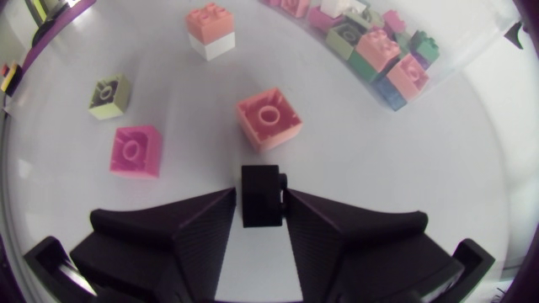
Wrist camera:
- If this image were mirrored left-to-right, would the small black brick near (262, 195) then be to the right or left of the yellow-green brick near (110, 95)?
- left
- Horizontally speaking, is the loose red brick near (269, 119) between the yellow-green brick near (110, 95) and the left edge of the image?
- no
